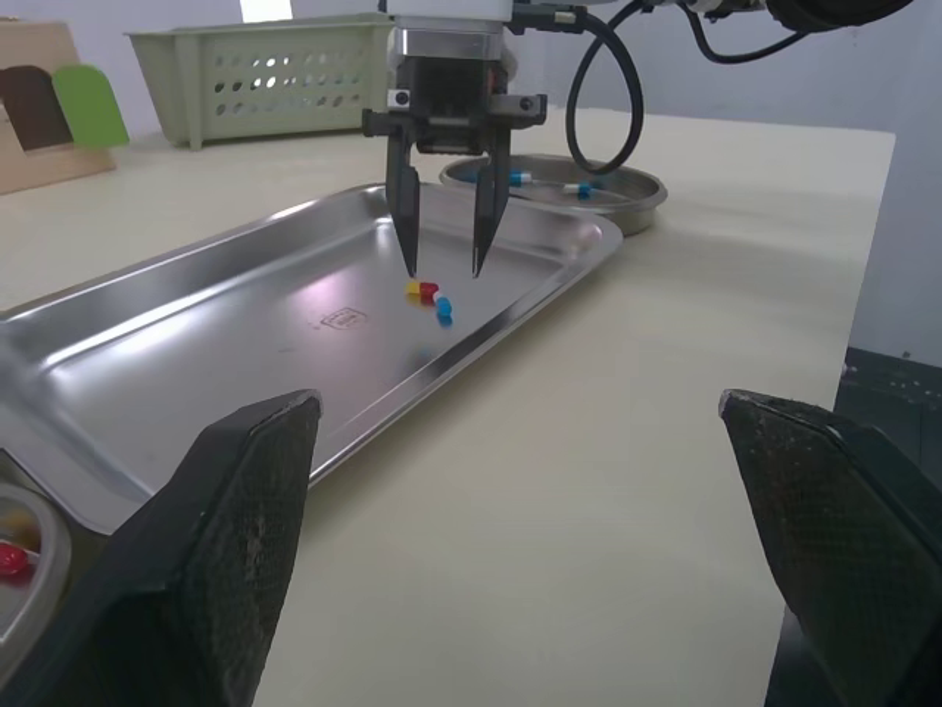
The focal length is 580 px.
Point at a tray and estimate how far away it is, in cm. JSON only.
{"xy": [122, 364], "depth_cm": 26.9}
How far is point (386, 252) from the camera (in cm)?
37.3
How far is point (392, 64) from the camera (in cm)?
25.7
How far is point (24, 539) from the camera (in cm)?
17.5
